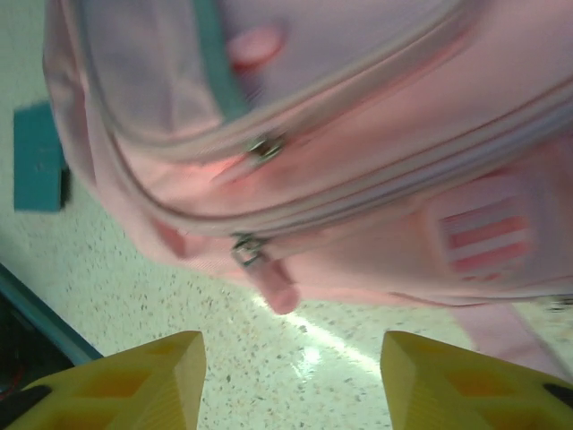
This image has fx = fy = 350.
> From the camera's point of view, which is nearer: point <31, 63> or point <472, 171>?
Point <472, 171>
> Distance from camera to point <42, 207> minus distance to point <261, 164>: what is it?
222 millimetres
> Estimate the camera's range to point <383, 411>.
203 millimetres
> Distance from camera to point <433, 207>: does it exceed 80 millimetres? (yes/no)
Yes
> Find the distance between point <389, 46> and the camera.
96 millimetres
